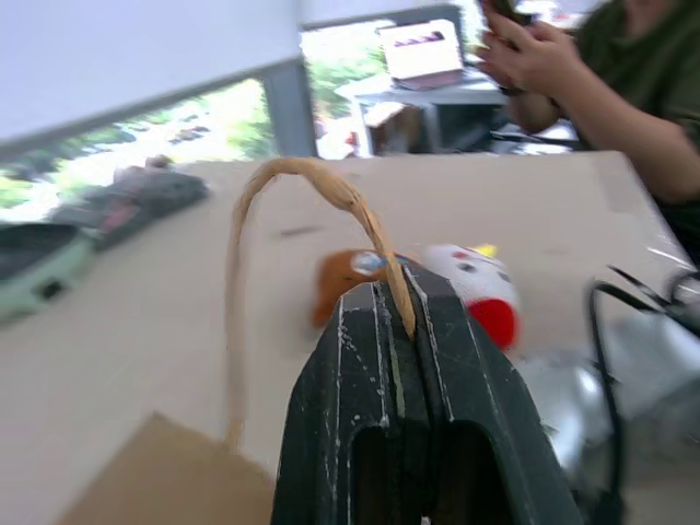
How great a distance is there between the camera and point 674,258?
367 millimetres

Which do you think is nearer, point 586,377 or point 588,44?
point 586,377

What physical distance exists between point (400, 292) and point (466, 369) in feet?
0.06

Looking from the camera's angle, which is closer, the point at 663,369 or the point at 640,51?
the point at 663,369

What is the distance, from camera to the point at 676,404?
7.78 inches

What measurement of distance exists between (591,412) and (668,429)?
49mm

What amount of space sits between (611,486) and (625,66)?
0.90m

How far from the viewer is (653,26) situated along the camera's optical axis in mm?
797

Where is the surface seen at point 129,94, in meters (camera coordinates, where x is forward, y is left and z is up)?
(0.881, 0.457, 0.346)

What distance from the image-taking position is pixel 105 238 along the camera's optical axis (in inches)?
20.69

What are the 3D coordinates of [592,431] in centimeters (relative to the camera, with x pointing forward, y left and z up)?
(18.5, -10.3, -7.3)

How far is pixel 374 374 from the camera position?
0.06 metres

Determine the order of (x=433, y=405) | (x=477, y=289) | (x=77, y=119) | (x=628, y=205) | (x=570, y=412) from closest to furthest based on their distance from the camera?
1. (x=433, y=405)
2. (x=570, y=412)
3. (x=477, y=289)
4. (x=628, y=205)
5. (x=77, y=119)

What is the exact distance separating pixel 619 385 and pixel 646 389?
0.01 metres

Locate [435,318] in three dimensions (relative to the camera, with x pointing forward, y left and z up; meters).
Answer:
(0.070, -0.013, -0.009)

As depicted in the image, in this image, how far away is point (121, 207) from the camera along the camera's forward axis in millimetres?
554

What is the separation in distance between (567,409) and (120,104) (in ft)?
3.16

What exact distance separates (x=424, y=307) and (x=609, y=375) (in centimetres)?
17.7

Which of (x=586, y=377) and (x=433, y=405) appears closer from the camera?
(x=433, y=405)

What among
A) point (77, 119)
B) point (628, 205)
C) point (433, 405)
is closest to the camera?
point (433, 405)

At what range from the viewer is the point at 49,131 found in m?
0.77

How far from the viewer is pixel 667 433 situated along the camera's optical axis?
0.665ft

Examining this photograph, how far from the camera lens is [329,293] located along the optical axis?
325 millimetres
